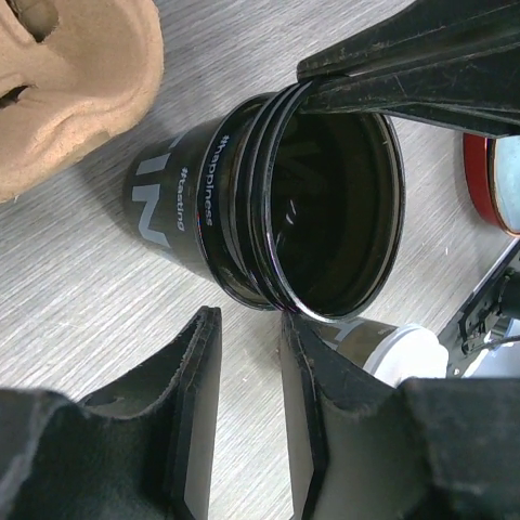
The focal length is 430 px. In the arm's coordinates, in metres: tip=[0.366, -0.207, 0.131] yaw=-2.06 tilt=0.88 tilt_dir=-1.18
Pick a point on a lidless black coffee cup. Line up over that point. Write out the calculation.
Lidless black coffee cup: at (225, 183)
Spot straight below the gripper: (230, 305)
Offset right in the image ≈ -0.006 m
Offset up in the image ≈ 0.045 m
Image right, in the arm's axes = (cos(yaw), sin(yaw)) = (cos(-2.06), sin(-2.06)) = (-0.470, -0.883)
Image up, in the arm's axes = (-sin(yaw), cos(yaw)) = (0.883, -0.470)
Move = offset right * image right + offset up * image up = -0.006 * (-0.470, -0.883) + 0.045 * (0.883, -0.470) = (0.043, -0.016) m
Target = tip + move = (0.366, -0.207) + (0.043, -0.016) = (0.409, -0.223) m
Distance to move = sqrt(0.043^2 + (-0.016)^2) = 0.046 m
Lined up to begin with (within 0.02 m)? 0.046 >= 0.02, so no
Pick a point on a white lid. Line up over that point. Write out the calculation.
White lid: at (411, 352)
Spot straight below the gripper: (230, 305)
Offset right in the image ≈ 0.141 m
Offset up in the image ≈ -0.064 m
Image right, in the arm's axes = (cos(yaw), sin(yaw)) = (cos(-2.06), sin(-2.06)) = (-0.470, -0.883)
Image up, in the arm's axes = (-sin(yaw), cos(yaw)) = (0.883, -0.470)
Move = offset right * image right + offset up * image up = 0.141 * (-0.470, -0.883) + (-0.064) * (0.883, -0.470) = (-0.123, -0.094) m
Target = tip + move = (0.366, -0.207) + (-0.123, -0.094) = (0.243, -0.301) m
Distance to move = sqrt((-0.123)^2 + (-0.094)^2) = 0.155 m
Lined up to begin with (within 0.02 m)? 0.155 >= 0.02, so no
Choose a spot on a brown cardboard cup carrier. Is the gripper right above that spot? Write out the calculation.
Brown cardboard cup carrier: at (25, 83)
Spot straight below the gripper: (230, 305)
Offset right in the image ≈ -0.048 m
Offset up in the image ≈ 0.081 m
Image right, in the arm's axes = (cos(yaw), sin(yaw)) = (cos(-2.06), sin(-2.06)) = (-0.470, -0.883)
Image up, in the arm's axes = (-sin(yaw), cos(yaw)) = (0.883, -0.470)
Move = offset right * image right + offset up * image up = -0.048 * (-0.470, -0.883) + 0.081 * (0.883, -0.470) = (0.094, 0.004) m
Target = tip + move = (0.366, -0.207) + (0.094, 0.004) = (0.460, -0.203) m
Distance to move = sqrt(0.094^2 + 0.004^2) = 0.094 m
Lined up (within 0.02 m)? 0.094 >= 0.02, so no
